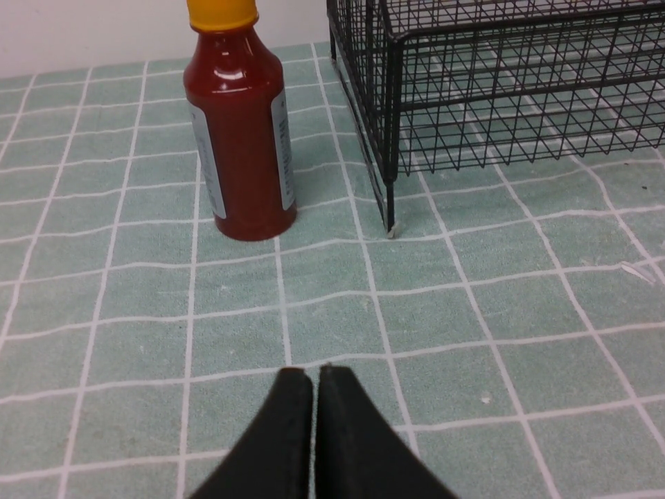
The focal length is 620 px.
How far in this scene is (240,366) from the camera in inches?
11.57

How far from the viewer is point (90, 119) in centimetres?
47.5

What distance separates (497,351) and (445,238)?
0.081 meters

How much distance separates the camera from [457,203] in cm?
37.9

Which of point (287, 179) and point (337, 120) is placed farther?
point (337, 120)

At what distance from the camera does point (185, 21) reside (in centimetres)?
53.2

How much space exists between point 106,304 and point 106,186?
112 mm

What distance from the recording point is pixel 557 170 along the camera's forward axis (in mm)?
399

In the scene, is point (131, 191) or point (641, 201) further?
point (131, 191)

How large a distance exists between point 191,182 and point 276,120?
11.1 centimetres

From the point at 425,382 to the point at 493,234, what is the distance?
0.366 ft

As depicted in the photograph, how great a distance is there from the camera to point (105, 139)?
45.2 cm

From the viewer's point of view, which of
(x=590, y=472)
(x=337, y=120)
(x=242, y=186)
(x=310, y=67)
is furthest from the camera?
(x=310, y=67)

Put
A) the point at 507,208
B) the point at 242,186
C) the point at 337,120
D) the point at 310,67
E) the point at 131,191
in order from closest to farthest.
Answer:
the point at 242,186
the point at 507,208
the point at 131,191
the point at 337,120
the point at 310,67

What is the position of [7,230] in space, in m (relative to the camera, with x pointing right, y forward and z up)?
(-0.199, 0.377, 0.012)

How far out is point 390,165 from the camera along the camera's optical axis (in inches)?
13.02

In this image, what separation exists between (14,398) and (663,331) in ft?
0.995

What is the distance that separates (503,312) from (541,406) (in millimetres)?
54

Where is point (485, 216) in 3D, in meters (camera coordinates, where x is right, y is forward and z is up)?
(0.088, 0.369, 0.019)

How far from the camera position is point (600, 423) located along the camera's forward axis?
266mm

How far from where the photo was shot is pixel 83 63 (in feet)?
1.785

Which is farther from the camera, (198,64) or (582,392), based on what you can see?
(198,64)

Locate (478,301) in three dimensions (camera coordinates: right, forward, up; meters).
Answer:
(0.073, 0.320, -0.026)
